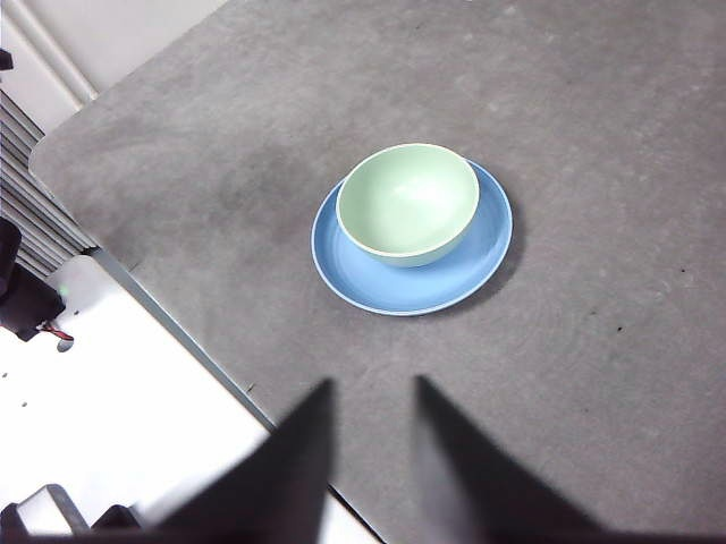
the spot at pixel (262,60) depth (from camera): 731 millimetres
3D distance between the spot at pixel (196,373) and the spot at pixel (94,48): 1184 millimetres
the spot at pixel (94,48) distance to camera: 1308 millimetres
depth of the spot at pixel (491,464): 82 millimetres
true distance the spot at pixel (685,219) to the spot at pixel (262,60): 572 millimetres
